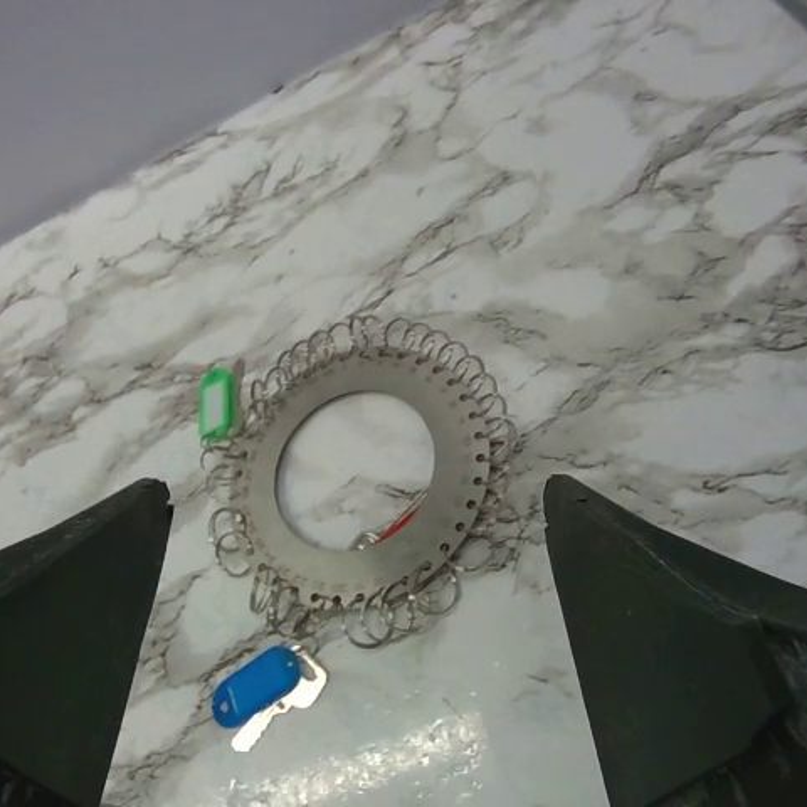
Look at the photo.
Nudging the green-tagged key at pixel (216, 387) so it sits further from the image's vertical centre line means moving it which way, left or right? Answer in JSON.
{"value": "left"}
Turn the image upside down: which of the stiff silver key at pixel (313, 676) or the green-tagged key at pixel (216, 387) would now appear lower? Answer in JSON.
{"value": "the green-tagged key"}
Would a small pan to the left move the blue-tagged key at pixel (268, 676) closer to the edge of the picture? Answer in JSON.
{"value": "no"}
